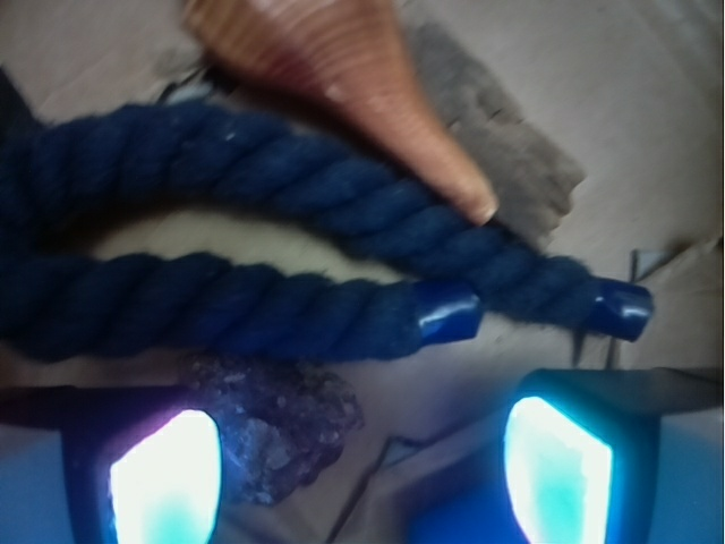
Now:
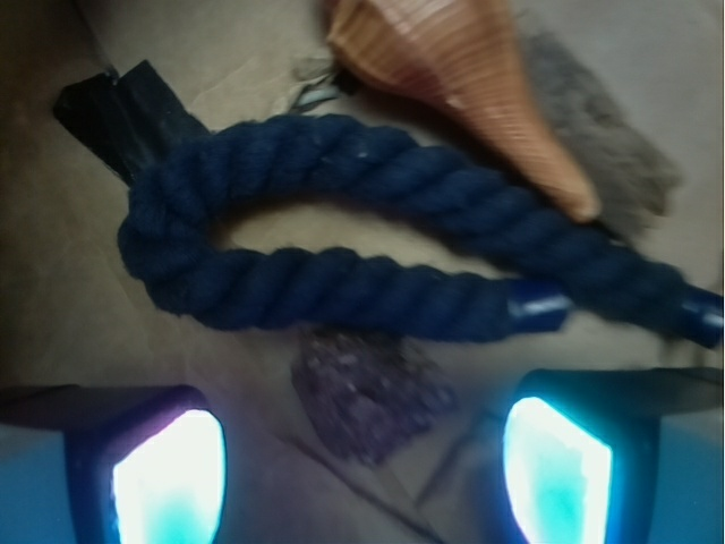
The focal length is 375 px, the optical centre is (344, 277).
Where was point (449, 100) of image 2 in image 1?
[327, 90]
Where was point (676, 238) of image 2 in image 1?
[583, 238]
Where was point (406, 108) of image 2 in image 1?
[288, 106]
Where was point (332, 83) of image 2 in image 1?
[203, 80]
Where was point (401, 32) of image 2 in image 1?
[263, 8]
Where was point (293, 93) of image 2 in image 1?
[157, 89]
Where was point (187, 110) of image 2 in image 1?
[36, 113]
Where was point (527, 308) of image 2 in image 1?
[430, 324]
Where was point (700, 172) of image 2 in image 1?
[602, 169]
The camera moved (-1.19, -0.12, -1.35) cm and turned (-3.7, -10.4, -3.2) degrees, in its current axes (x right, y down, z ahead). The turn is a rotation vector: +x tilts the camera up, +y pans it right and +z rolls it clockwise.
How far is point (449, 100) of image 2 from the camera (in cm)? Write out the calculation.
Match in image 1: (327, 90)
Lens distortion: small
Corrected for the turn = (327, 90) rotated by (3.7, 10.4, 3.2) degrees = (408, 58)
Parallax in y = 58 - 100 = -42 px
Pixels from centre = 58 - 277 = -219 px
Depth = (focal length · move down - pixels from centre · move ahead) / parallax = (375 · (-0.12) - (-219) · (-1.35)) / (-42) = (-45 - 295.65) / (-42) = -340.65 / (-42) = 8.1 cm
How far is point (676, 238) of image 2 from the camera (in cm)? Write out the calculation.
Match in image 1: (583, 238)
Lens distortion: too large to triangulate
Estimated depth ≈ 9.4 cm
